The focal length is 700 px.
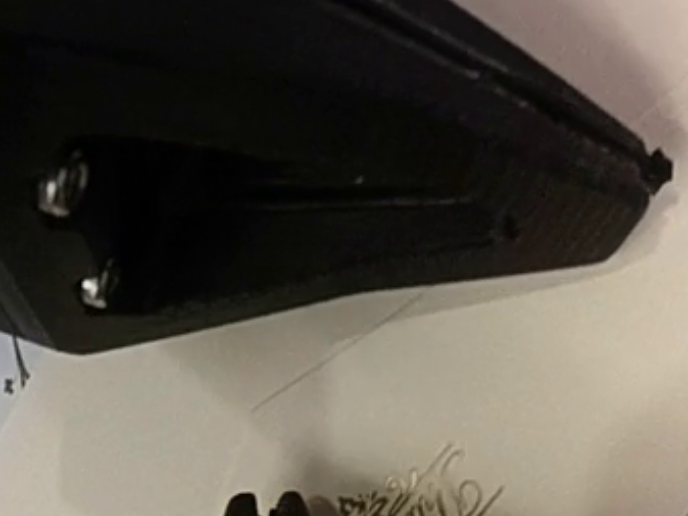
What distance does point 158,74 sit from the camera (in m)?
0.051

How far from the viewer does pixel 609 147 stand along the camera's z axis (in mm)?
73

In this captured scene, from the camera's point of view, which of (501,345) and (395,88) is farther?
(501,345)

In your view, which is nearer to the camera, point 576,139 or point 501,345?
point 576,139

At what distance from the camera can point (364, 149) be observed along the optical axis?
0.063 m

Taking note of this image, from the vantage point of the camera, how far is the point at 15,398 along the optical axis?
0.470ft

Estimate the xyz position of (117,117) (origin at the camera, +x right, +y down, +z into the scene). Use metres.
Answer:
(-0.019, -0.011, 0.055)

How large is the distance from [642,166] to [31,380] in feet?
0.418

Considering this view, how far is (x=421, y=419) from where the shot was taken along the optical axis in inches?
3.81

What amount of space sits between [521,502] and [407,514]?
1.7 centimetres

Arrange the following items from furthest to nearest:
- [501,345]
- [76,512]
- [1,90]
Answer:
[76,512]
[501,345]
[1,90]

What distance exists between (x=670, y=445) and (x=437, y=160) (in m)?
0.048

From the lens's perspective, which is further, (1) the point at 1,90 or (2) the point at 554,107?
(2) the point at 554,107

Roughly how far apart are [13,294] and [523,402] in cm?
6.6

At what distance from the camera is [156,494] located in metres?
0.118

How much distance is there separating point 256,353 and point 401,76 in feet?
0.209

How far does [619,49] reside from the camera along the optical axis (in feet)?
0.296

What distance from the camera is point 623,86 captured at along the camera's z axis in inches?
3.52

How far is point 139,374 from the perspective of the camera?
0.124 metres

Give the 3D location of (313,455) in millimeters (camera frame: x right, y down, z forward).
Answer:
(-4, 30, 104)

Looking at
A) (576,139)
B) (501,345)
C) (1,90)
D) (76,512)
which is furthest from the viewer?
(76,512)

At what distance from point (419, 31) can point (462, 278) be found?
33 millimetres

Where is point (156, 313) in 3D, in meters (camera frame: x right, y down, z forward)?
(-0.024, 0.007, 0.087)
